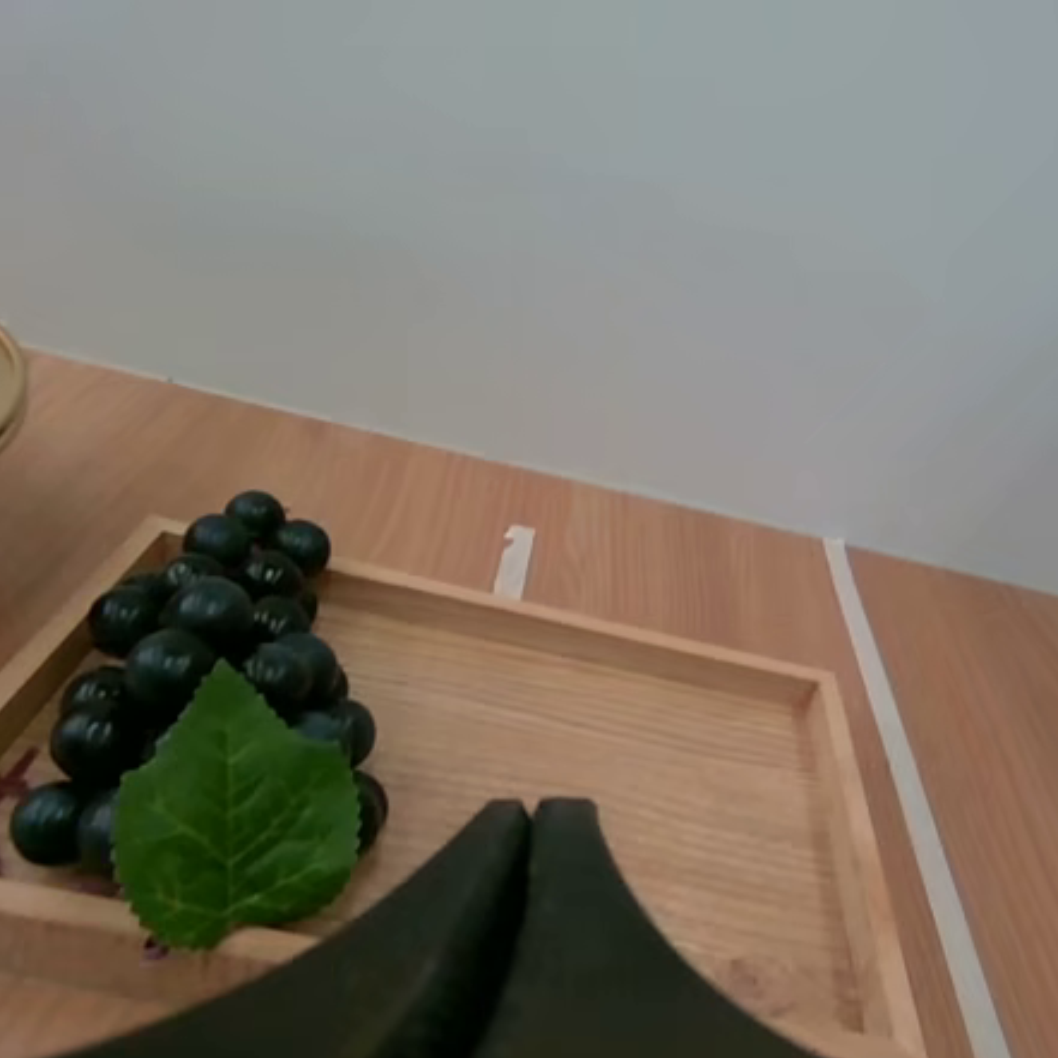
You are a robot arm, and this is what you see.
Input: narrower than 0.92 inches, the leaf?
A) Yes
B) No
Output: B) No
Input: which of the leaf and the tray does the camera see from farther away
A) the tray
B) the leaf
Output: A) the tray
